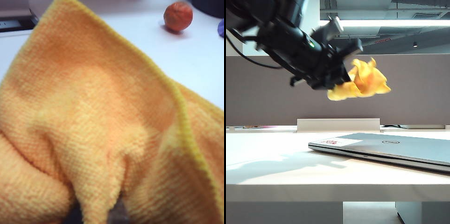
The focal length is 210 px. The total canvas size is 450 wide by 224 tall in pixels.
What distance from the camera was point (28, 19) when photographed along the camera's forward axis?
1.575 ft

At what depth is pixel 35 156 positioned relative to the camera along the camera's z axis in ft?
0.329

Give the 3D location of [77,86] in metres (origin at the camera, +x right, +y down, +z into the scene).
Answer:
(-0.018, -0.013, 0.110)

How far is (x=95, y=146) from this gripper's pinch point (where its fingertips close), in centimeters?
2.3

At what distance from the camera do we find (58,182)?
0.098 meters

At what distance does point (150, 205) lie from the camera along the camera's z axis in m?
0.090

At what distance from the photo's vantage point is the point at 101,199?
0.087 meters

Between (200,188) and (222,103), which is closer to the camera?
(200,188)

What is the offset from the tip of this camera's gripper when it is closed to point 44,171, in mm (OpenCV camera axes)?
(-27, -11, 5)

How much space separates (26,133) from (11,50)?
0.345m

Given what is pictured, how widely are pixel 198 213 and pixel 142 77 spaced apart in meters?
0.067

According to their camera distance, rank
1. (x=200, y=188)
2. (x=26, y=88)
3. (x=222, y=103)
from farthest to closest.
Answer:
(x=222, y=103) > (x=26, y=88) > (x=200, y=188)

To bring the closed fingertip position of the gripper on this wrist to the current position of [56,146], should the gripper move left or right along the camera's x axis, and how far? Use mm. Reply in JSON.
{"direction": "left", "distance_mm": 21}

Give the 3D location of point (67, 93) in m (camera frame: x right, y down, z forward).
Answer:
(-0.022, -0.009, 0.108)

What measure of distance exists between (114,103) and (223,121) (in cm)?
5.3

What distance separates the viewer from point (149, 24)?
0.608 metres

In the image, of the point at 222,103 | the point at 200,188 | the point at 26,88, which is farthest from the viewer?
the point at 222,103

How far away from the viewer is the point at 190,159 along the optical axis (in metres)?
0.085

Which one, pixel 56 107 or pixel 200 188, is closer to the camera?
pixel 200 188

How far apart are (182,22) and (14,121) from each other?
583mm

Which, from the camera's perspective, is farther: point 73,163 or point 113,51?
point 113,51

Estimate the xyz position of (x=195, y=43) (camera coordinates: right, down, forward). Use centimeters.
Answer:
(23.7, -19.5, 59.3)

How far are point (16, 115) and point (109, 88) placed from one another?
4.6 cm

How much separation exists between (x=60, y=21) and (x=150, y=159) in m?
0.079

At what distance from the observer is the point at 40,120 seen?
101 mm

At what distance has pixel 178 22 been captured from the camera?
1.876 feet
